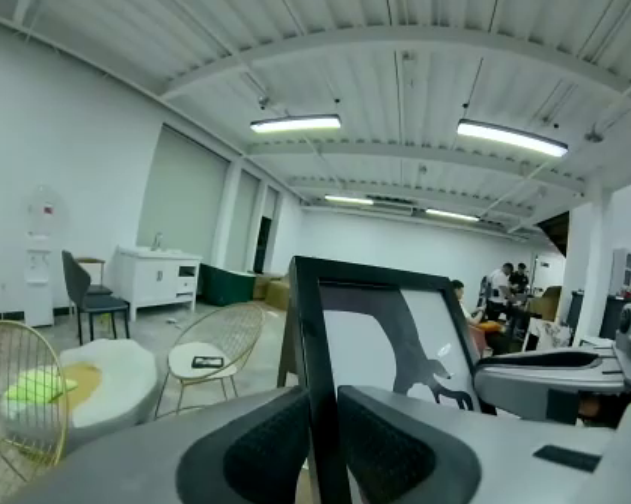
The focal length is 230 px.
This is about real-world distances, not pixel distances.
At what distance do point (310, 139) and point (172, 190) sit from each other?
2.218 metres

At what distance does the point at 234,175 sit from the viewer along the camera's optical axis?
3999mm

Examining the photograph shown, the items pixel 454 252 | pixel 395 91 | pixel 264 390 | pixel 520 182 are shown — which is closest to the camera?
pixel 264 390

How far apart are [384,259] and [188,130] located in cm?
428.3

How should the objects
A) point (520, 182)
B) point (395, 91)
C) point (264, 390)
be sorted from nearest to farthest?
point (264, 390), point (395, 91), point (520, 182)

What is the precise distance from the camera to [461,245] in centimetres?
444.8

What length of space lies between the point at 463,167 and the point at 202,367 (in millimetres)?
4051

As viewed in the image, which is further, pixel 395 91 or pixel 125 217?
pixel 125 217

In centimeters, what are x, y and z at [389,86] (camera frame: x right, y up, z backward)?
(71.7, 166.6, -198.0)

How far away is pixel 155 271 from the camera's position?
2343 mm

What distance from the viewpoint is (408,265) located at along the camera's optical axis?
4.664 meters

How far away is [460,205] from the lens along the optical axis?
162.16 inches

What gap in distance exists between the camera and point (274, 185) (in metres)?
4.974

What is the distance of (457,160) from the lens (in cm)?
273.4

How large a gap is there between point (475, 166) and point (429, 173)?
3.490 ft

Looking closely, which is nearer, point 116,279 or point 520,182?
point 116,279

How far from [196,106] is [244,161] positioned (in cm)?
153.5

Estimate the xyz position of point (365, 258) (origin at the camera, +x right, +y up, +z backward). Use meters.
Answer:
(1.079, -0.123, -4.874)

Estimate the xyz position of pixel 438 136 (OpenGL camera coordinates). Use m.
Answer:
(1.547, 1.507, -2.564)

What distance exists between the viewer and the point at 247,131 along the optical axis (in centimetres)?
342.6

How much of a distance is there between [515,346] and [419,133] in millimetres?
3730

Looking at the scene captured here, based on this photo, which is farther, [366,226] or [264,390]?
[366,226]

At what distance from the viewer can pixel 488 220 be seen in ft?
14.224
